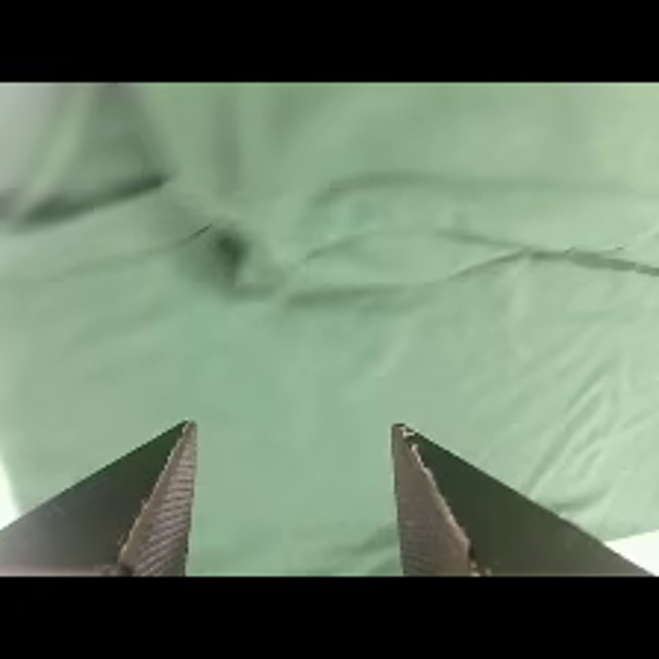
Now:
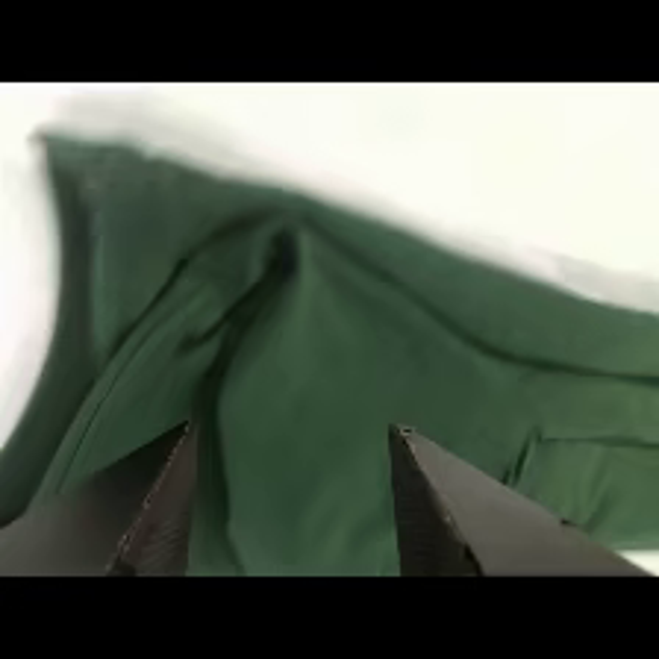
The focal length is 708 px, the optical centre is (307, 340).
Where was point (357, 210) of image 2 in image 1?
out of view
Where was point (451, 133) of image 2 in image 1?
out of view
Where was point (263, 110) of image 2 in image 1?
out of view
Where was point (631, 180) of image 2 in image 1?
out of view
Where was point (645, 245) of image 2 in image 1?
out of view
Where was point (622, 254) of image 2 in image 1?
out of view
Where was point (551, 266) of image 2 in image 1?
out of view
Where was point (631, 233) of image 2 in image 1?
out of view
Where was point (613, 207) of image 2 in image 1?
out of view
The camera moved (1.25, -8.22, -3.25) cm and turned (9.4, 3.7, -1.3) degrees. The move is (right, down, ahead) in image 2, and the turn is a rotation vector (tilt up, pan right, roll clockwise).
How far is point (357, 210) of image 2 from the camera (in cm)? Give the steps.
Match in image 1: out of view, so can't triangulate
Estimated depth ≈ 28.0 cm
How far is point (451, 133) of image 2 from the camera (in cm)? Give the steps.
Match in image 1: out of view, so can't triangulate
Estimated depth ≈ 29.3 cm
